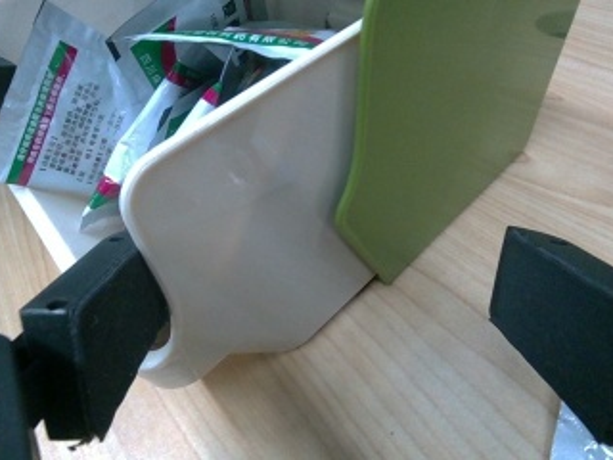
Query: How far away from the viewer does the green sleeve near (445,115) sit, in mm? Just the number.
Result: 137
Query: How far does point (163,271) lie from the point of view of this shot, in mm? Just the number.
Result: 82
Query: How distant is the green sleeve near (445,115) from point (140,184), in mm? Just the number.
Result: 104
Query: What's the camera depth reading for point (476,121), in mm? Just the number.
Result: 158
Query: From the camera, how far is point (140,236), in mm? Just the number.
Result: 74
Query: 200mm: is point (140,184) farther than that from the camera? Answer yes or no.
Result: No.
